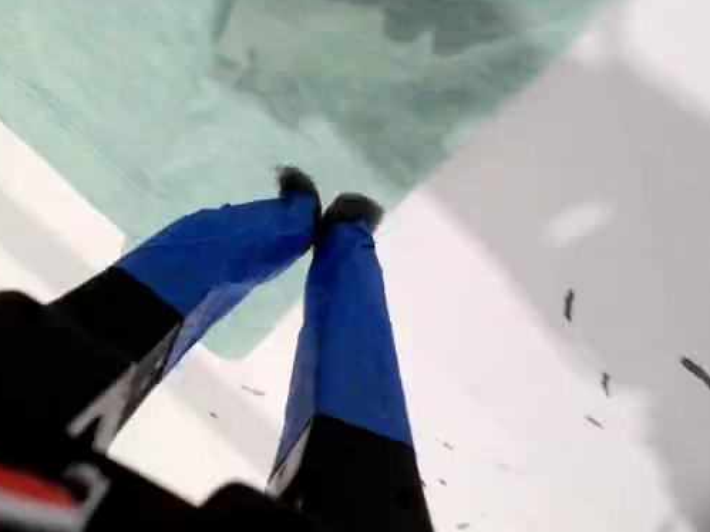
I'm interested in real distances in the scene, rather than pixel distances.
Euclidean distance pixel 39,239 to pixel 61,26: 0.125 m
pixel 591,187 depth value: 0.186 m
sensor-to-pixel 696,194 distance: 0.176 m
